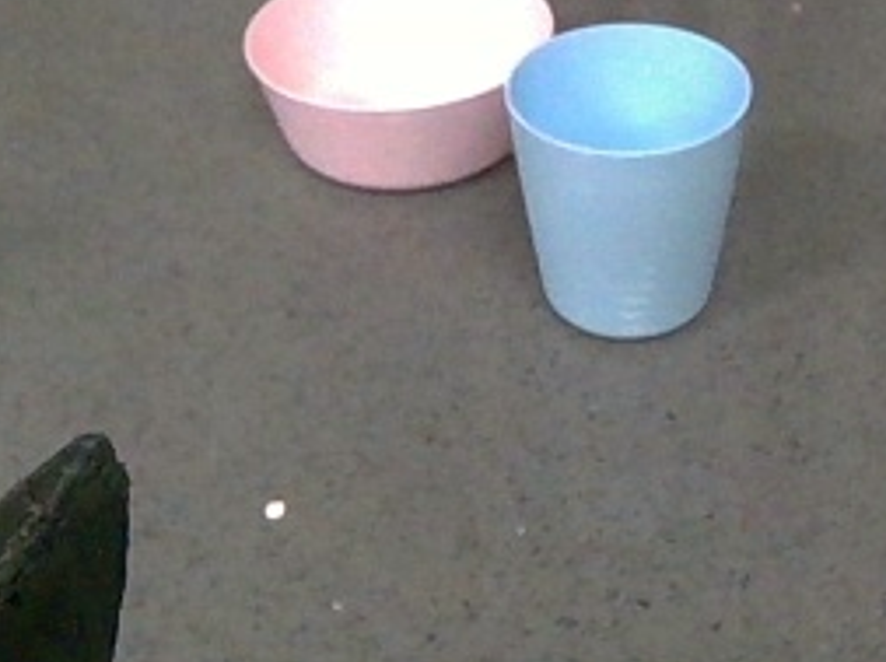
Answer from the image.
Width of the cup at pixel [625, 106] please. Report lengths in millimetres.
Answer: 64
